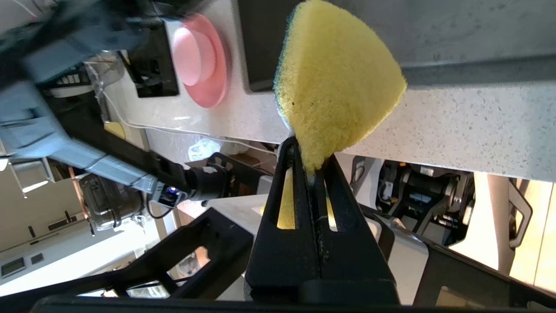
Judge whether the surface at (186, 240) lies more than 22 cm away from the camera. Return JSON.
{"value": true}
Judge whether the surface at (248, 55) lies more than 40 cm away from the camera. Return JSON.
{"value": true}
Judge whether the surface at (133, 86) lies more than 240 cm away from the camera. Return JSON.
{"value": false}
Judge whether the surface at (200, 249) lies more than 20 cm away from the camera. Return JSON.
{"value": true}
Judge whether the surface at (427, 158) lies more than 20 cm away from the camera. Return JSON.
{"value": true}
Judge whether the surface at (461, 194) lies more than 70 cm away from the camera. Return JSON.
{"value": true}
